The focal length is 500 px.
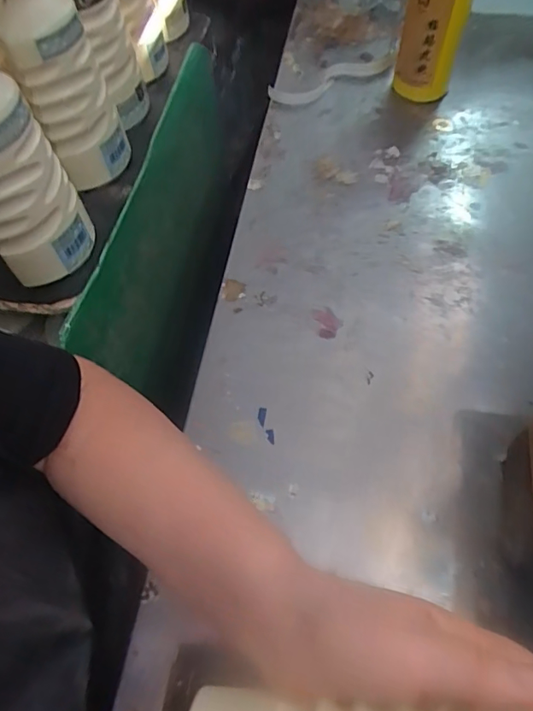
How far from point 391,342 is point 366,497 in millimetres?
169

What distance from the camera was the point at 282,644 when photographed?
234mm

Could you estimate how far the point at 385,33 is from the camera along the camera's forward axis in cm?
77.1

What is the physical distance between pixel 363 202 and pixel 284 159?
0.117 m

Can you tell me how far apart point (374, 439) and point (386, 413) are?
1.24 inches

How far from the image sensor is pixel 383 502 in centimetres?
42.5

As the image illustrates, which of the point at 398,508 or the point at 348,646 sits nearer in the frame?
the point at 348,646

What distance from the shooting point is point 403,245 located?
58.6cm

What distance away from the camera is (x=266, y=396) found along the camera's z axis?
48.4 cm

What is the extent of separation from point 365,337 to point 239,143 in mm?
1136

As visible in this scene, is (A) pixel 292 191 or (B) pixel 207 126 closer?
(A) pixel 292 191

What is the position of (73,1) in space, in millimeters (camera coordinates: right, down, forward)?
(-185, -339, 503)

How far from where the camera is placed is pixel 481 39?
0.768m

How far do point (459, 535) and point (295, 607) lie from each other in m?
0.233

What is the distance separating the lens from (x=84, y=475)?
31.1 centimetres

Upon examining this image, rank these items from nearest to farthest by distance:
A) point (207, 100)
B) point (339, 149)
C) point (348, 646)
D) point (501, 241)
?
point (348, 646) < point (501, 241) < point (339, 149) < point (207, 100)

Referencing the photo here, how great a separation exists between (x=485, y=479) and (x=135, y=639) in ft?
1.042

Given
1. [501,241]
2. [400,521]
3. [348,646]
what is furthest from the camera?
[501,241]

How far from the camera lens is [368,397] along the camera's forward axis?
0.482m

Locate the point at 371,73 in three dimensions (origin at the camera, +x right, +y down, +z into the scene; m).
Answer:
(0.149, -0.397, 0.726)

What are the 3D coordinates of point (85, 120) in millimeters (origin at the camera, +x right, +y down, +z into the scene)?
(-190, -246, 546)

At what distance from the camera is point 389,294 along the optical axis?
1.797ft

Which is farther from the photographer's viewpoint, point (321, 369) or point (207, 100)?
point (207, 100)
